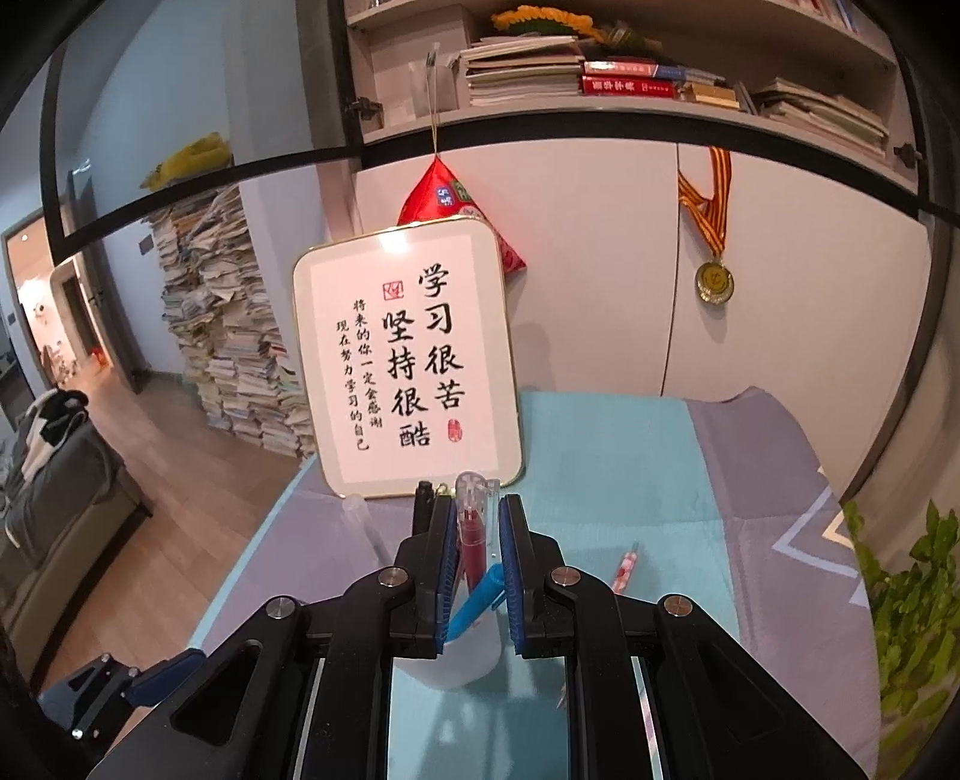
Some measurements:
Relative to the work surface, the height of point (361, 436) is 5.7 cm.
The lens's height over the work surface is 25.7 cm.
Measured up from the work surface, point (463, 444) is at 4.2 cm.
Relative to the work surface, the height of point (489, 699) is 0.0 cm.
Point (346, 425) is 6.8 cm above the work surface.
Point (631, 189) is 23.0 cm above the work surface.
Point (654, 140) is 30.7 cm above the work surface.
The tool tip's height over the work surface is 15.2 cm.
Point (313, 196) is 27.8 cm above the work surface.
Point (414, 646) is 18.2 cm above the work surface.
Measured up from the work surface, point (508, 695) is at 0.0 cm.
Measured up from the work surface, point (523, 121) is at 33.7 cm.
